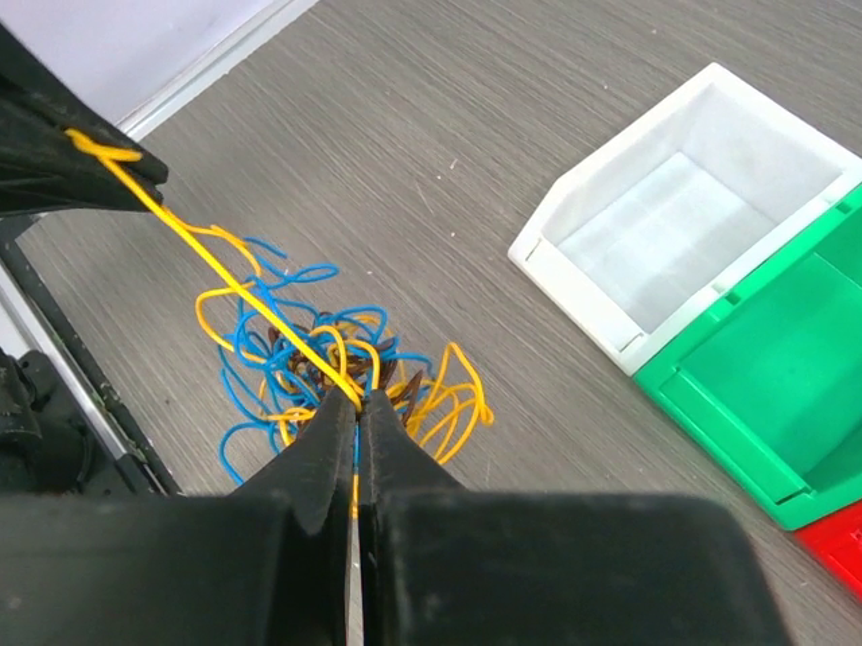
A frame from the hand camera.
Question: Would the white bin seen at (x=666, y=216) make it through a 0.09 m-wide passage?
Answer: Nope

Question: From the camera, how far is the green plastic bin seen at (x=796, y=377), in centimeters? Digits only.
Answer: 38.3

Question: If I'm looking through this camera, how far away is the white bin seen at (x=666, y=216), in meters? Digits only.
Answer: 0.439

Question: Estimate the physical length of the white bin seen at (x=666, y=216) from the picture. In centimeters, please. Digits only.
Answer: 18.8

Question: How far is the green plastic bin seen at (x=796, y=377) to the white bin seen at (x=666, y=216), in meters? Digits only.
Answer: 0.143

